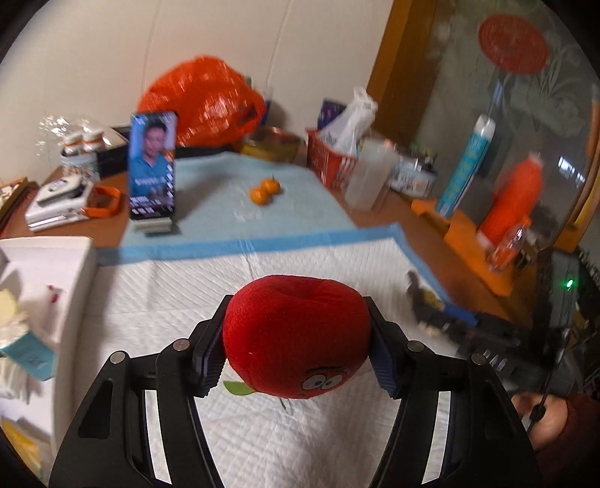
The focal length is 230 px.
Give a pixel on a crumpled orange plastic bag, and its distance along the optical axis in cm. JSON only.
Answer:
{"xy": [203, 101], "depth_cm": 40.1}

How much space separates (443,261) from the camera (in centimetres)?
41.9

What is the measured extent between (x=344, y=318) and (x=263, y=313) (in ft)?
0.102

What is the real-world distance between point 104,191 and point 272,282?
421mm

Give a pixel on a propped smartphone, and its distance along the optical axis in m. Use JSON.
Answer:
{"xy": [153, 165], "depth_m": 0.270}

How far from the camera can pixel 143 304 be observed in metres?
0.204

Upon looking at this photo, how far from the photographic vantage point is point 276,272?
295 mm

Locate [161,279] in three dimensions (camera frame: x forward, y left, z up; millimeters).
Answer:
(236, 160, -40)

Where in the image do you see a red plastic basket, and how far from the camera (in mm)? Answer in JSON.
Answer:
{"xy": [330, 160], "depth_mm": 484}

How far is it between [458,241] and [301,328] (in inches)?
23.53

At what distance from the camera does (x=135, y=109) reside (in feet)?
1.566

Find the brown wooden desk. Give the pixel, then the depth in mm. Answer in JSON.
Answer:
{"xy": [383, 213], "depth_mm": 509}

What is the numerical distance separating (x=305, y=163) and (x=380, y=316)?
60.0cm

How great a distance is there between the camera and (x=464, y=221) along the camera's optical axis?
0.631 m

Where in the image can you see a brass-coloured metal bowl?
(272,145)

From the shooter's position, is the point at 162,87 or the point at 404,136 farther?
the point at 404,136

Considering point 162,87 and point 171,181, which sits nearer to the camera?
point 171,181

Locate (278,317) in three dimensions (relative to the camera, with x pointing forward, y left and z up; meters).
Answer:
(0.076, 0.006, -0.025)

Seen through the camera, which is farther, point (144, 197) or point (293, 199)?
point (293, 199)

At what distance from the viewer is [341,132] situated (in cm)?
51.3

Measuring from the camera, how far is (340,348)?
78mm

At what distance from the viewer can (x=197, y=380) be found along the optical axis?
61 mm
